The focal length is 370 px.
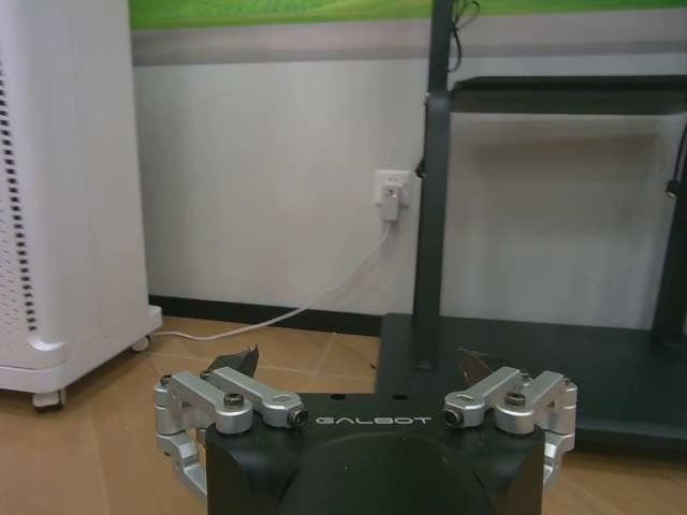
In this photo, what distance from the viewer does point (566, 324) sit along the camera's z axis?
0.801 m

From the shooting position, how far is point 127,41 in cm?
63.7

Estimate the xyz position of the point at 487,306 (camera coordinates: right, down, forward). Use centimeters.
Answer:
(33.1, 11.3, 82.1)

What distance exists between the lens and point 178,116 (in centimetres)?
86.3

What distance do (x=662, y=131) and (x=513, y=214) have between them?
11.75 inches

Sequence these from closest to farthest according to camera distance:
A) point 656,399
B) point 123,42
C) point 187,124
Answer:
1. point 656,399
2. point 123,42
3. point 187,124

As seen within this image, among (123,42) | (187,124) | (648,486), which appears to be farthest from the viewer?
(187,124)

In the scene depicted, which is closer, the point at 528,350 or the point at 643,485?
the point at 643,485

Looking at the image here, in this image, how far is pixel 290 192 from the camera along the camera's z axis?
0.852 m

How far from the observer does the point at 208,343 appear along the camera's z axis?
0.817 meters

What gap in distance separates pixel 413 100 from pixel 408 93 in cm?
1.7

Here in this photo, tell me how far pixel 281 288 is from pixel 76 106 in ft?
1.753

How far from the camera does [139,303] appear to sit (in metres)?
0.709

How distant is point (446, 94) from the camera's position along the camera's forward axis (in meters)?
0.590

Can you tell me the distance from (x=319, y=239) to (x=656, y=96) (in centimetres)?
63.9

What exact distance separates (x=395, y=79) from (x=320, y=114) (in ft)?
0.566

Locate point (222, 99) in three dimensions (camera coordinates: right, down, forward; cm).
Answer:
(-26.5, -35.7, 83.5)

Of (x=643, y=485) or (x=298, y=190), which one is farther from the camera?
(x=298, y=190)

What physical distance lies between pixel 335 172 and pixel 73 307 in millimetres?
548

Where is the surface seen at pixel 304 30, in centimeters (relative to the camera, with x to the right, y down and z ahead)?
(-7.4, -47.6, 77.2)

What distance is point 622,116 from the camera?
694mm

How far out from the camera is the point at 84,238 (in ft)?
1.882
